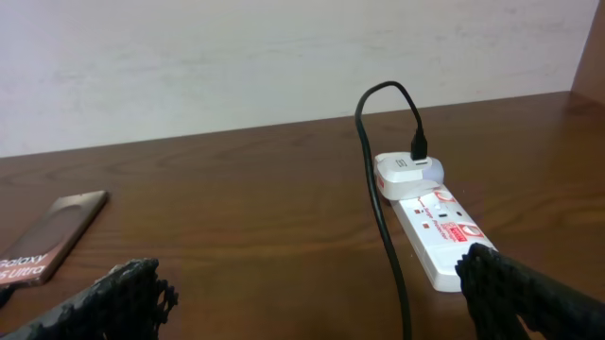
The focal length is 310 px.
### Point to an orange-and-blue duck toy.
not in the image

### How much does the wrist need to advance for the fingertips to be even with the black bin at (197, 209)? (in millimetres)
can't see any black bin

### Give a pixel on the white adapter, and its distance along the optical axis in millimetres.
(410, 170), 330 mm

